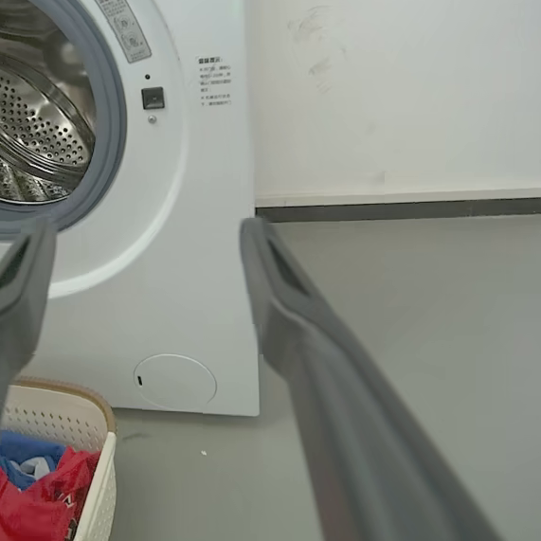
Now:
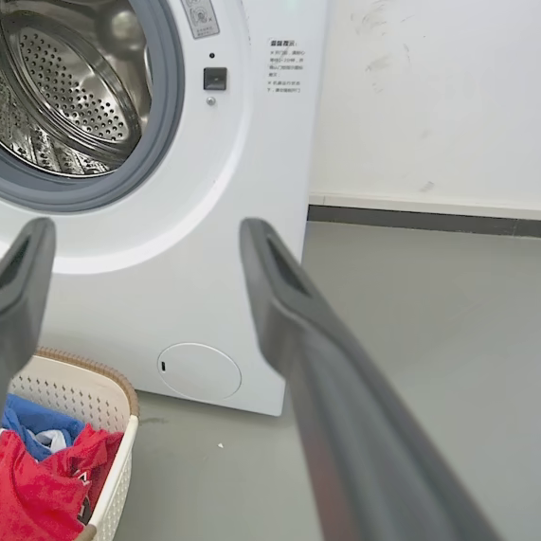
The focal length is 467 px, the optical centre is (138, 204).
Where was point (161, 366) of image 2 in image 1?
[138, 380]
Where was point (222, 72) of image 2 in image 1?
[158, 91]
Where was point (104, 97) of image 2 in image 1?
[61, 123]
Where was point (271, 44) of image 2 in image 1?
[199, 61]
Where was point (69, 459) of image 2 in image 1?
[52, 483]
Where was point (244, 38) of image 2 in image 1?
[174, 58]
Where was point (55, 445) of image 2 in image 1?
[38, 472]
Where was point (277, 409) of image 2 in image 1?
[255, 410]
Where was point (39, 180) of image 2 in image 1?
[2, 211]
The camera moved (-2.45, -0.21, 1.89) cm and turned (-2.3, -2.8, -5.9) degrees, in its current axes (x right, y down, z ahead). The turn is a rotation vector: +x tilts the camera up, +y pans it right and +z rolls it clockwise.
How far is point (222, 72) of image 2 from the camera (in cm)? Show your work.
In image 1: (158, 91)
Lens distortion: small
Corrected for the turn = (158, 91) rotated by (2.3, 2.8, 5.9) degrees = (194, 74)
Parallax in x = 194 - 222 = -28 px
Pixels from centre = 194 - 138 = 56 px
Depth = (focal length × move right - pixels from centre × move ahead) / parallax = (467 × (-2.45) - 56 × 1.89) / (-28) = (-1144.15 - 105.84) / (-28) = -1249.99 / (-28) = 44.6 cm
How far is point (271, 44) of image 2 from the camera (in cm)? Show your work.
In image 1: (199, 61)
Lens distortion: small
Corrected for the turn = (199, 61) rotated by (2.3, 2.8, 5.9) degrees = (239, 47)
Parallax in x = 239 - 271 = -32 px
Pixels from centre = 239 - 138 = 101 px
Depth = (focal length × move right - pixels from centre × move ahead) / parallax = (467 × (-2.45) - 101 × 1.89) / (-32) = (-1144.15 - 190.89) / (-32) = -1335.04 / (-32) = 41.7 cm
